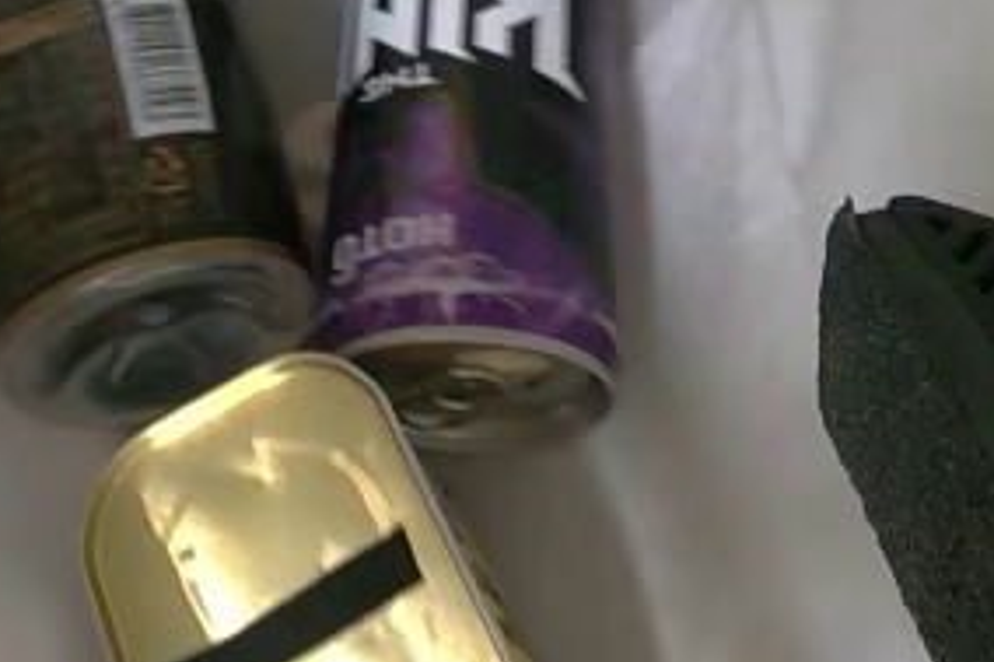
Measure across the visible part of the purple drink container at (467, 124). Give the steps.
True span ~ 4.8 cm
Edges: (334, 147), (596, 147)
Span in pixels = 596 - 334 = 262 px
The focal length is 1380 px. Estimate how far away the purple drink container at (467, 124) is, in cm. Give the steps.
Depth = focal length * true span / span in pixels = 1380 * 4.8 / 262 = 25.3 cm
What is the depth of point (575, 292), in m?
0.231
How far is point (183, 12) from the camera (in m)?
0.256
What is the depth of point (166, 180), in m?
0.236
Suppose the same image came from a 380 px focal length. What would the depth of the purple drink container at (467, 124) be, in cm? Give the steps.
Depth = focal length * true span / span in pixels = 380 * 4.8 / 262 = 7.0 cm
